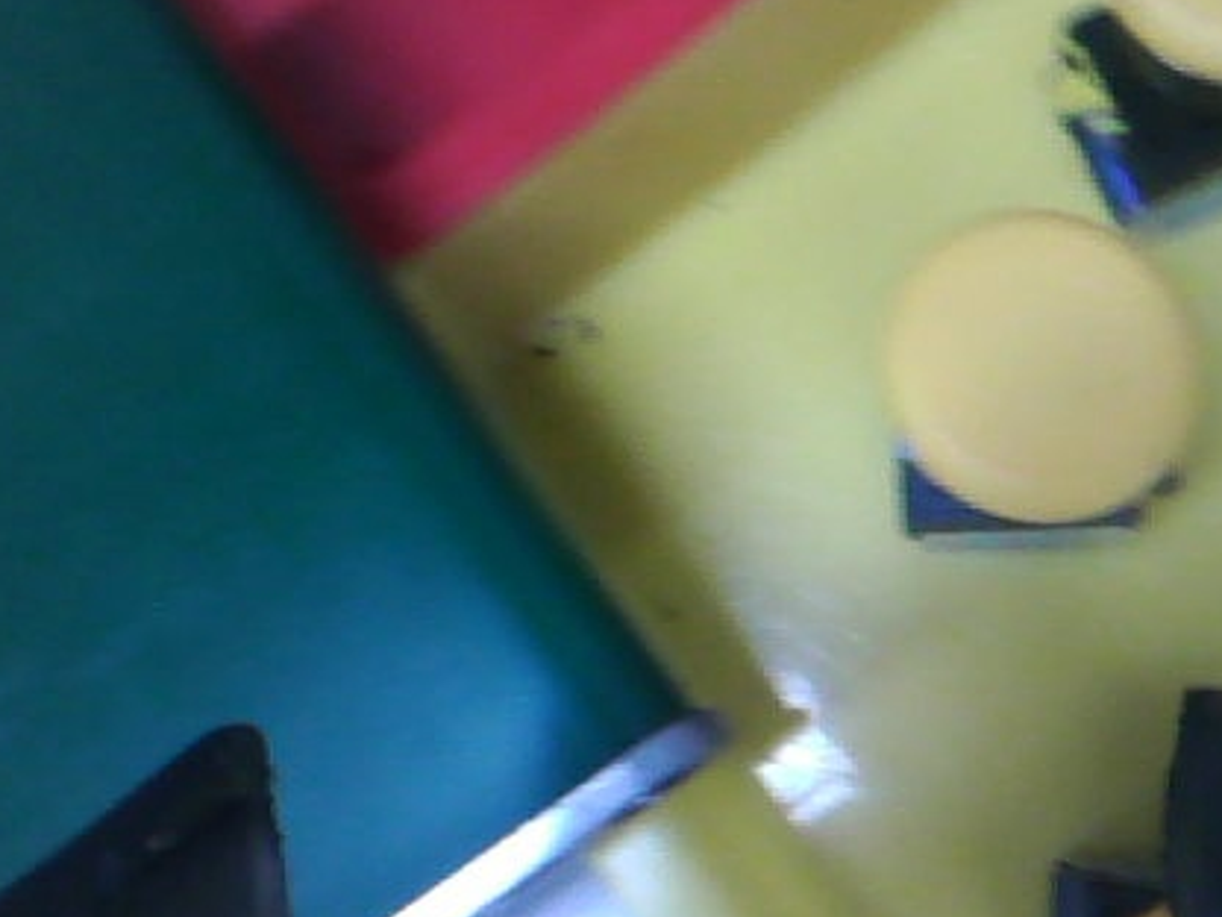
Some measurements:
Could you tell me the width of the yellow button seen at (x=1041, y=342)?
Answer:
1.4 inches
